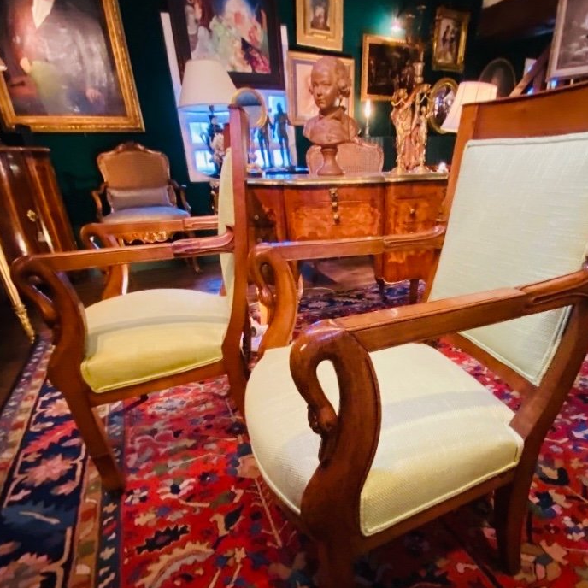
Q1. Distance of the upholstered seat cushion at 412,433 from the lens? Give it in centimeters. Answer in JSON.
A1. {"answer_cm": 74.2}

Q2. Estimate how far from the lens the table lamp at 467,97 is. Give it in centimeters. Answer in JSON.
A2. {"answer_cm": 217.3}

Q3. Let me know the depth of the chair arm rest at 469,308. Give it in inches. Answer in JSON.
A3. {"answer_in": 25.9}

